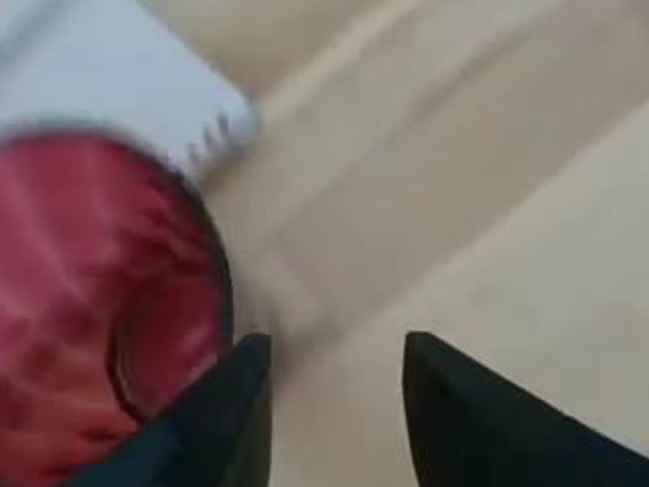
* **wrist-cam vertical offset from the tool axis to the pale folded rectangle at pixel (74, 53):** Up: 4.0 centimetres
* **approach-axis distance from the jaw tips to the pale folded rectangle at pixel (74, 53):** 19.5 centimetres
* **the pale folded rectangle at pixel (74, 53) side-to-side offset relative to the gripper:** Left: 9.5 centimetres
